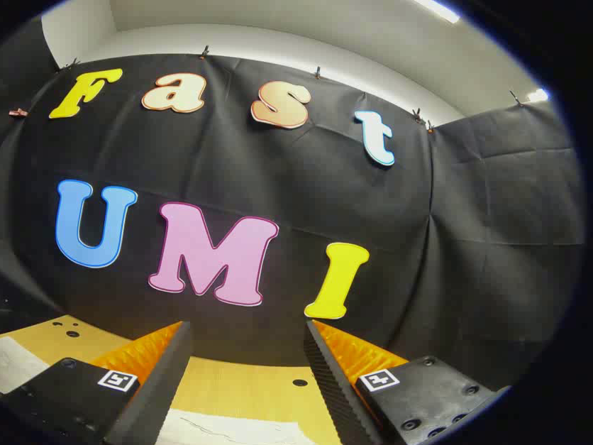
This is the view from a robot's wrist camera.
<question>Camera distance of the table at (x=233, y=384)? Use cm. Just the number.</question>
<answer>54.8</answer>
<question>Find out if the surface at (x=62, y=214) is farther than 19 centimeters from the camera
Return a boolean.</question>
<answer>True</answer>
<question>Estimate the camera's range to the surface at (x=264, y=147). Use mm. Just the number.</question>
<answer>707</answer>
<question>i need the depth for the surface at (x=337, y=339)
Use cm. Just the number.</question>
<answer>11.4</answer>
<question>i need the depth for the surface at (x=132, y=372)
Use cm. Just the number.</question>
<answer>5.7</answer>
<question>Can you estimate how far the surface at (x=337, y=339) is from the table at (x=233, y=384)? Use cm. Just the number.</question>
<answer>71.2</answer>
